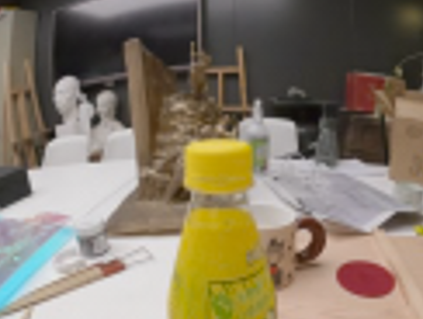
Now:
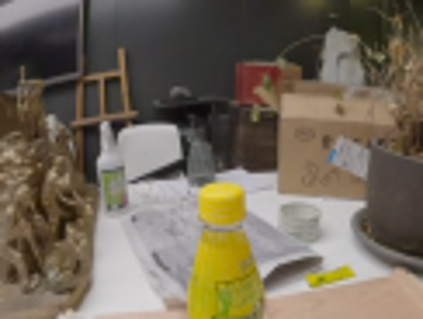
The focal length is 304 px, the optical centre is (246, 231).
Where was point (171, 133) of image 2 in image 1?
[290, 129]
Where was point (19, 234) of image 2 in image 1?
hidden
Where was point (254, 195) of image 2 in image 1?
[370, 178]
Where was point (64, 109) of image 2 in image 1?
hidden
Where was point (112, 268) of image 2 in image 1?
[263, 207]
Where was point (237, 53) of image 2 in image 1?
[346, 63]
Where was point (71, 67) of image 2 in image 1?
[190, 59]
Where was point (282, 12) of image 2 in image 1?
[386, 27]
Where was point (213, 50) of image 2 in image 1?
[324, 58]
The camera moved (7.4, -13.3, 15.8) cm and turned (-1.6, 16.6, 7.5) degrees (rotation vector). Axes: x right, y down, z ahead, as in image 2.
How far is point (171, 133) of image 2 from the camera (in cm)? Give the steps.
In image 1: (290, 129)
Lens distortion: too large to triangulate
Estimated depth ≈ 157.6 cm
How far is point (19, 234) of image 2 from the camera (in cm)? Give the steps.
In image 1: hidden, so can't triangulate
Estimated depth ≈ 36.6 cm
